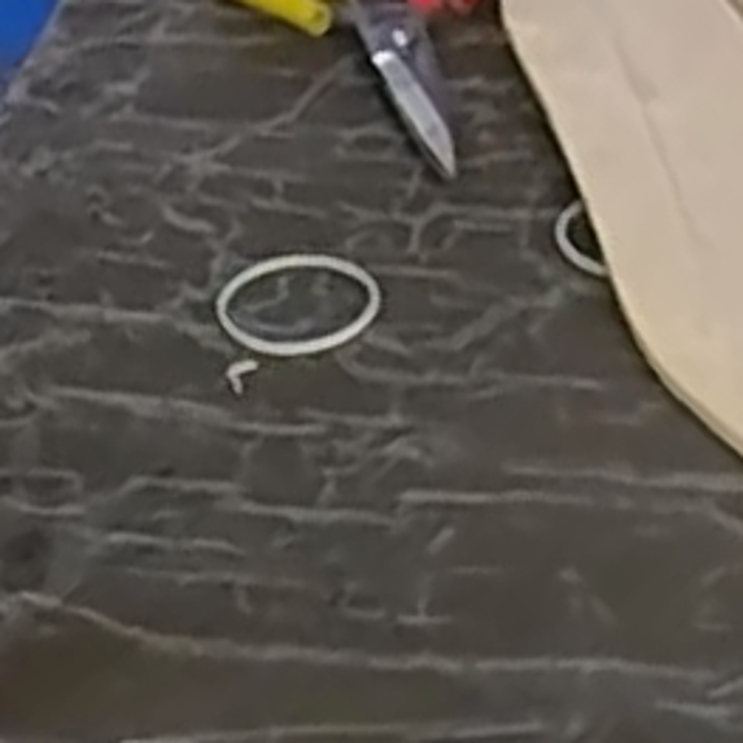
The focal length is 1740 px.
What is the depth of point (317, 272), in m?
0.45
